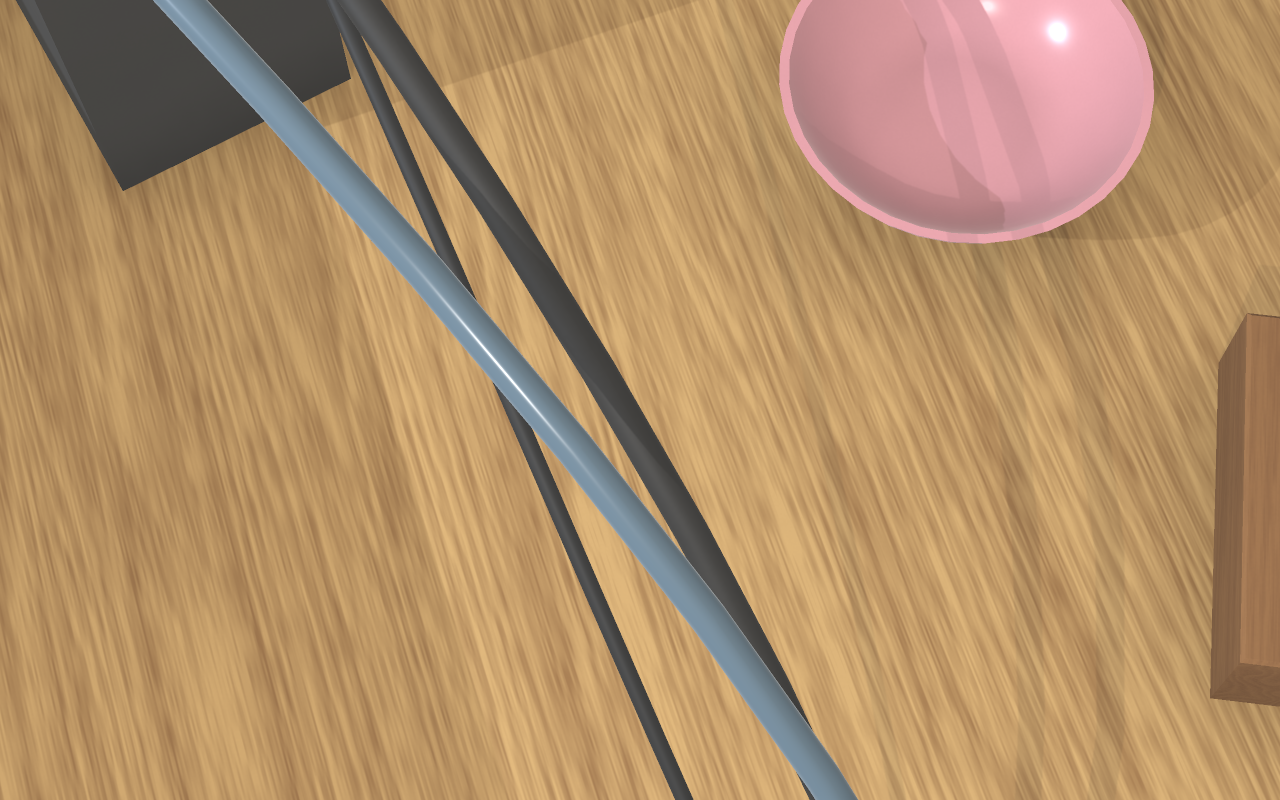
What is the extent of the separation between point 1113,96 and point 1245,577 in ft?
0.536

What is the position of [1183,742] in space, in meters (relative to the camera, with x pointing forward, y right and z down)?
(0.606, 0.151, 0.095)

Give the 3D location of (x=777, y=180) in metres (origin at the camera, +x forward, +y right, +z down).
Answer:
(0.678, 0.043, -0.068)

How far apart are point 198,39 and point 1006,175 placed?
39.8 centimetres

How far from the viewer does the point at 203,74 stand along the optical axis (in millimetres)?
648

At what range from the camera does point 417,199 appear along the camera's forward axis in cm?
40.6

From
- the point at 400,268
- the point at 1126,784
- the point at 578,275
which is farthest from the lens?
the point at 578,275

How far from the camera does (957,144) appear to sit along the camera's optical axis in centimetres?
67.8

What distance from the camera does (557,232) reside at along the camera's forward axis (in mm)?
671

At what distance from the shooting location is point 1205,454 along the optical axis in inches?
25.19

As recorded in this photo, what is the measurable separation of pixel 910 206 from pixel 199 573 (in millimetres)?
239

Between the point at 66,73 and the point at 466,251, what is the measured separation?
12.9cm

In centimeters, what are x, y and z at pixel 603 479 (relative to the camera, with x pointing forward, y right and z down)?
(32.4, -0.5, 1.2)

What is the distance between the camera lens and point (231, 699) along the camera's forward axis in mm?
613

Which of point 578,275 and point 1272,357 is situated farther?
point 578,275

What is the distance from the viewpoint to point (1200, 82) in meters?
0.691

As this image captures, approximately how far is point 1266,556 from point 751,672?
29.6cm

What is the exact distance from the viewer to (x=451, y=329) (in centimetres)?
32.0

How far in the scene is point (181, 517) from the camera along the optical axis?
63.5cm

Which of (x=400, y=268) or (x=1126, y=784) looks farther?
(x=1126, y=784)

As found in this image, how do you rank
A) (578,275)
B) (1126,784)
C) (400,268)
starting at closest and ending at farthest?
1. (400,268)
2. (1126,784)
3. (578,275)
